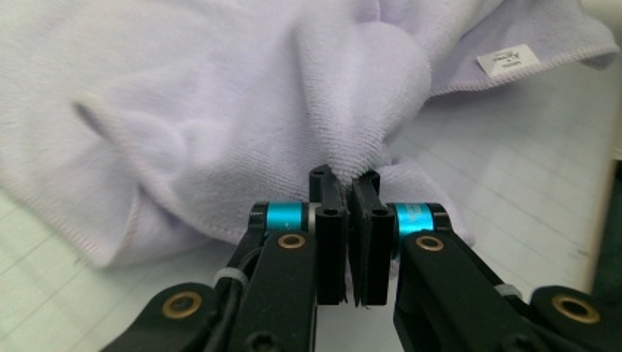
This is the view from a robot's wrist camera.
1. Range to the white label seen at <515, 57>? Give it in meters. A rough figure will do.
0.19 m, roughly.
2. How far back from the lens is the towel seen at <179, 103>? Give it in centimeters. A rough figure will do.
It's roughly 18 cm from the lens.
